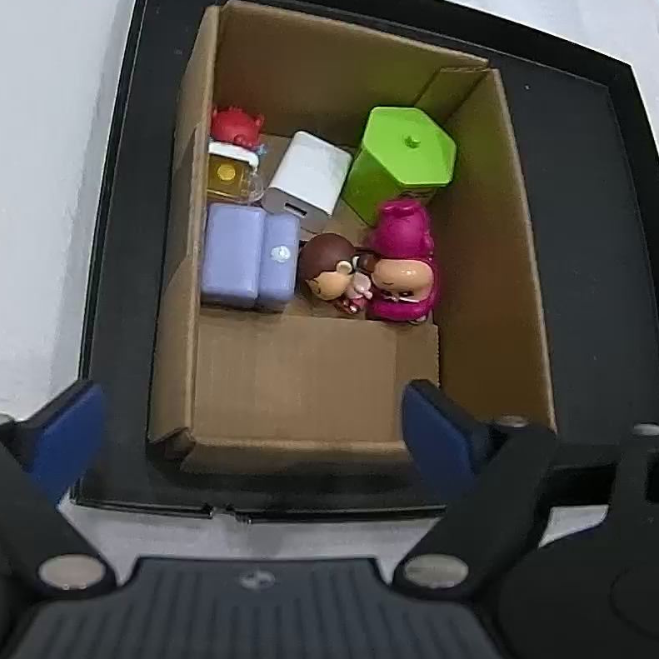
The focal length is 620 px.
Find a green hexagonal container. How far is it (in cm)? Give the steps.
Position in the image: (407, 158)
Endpoints: (356, 154), (448, 184)
Size in the image = √((448 − 356)² + (184 − 154)²) = 97 px
Real size ≈ 5.2 cm
Distance from the camera = focal length × real size / size in the image = 620 × 5.2 / 97 = 33.2 cm
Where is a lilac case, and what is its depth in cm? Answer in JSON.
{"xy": [245, 254], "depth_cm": 28.7}
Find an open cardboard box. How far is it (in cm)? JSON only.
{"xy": [495, 262], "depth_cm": 29.1}
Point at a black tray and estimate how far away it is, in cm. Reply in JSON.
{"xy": [128, 187], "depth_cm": 34.2}
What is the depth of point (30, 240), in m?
0.32
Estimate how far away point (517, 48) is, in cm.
45.9
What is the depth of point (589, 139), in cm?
45.7
